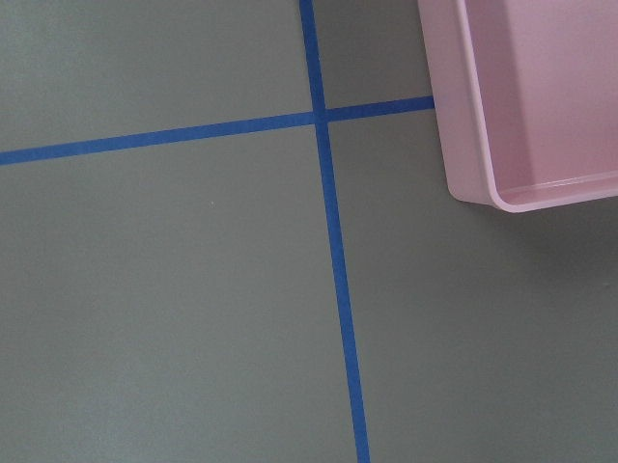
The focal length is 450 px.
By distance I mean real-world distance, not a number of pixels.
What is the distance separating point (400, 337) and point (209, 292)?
6.01 inches

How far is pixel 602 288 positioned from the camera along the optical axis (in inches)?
13.67

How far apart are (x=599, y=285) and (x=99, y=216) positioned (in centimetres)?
39.0

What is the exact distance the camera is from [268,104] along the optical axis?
343mm

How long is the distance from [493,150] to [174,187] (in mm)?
245

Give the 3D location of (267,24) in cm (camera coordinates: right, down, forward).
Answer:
(-3.2, -15.9, 34.1)

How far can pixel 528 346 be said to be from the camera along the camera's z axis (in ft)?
1.147

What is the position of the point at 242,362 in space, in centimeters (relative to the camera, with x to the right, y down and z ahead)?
(-5.2, 10.0, 35.1)

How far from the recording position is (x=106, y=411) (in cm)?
35.3

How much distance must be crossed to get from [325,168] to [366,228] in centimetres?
5.6

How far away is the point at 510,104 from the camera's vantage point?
337mm

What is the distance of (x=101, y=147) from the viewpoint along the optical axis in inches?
13.60

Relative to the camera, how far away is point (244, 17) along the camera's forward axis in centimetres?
34.1

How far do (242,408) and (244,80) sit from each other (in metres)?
0.255

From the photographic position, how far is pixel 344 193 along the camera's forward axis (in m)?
0.346

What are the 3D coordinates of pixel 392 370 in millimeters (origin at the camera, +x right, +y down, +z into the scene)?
(65, 107, 351)

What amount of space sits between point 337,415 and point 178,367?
130 mm

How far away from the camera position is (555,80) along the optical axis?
336mm
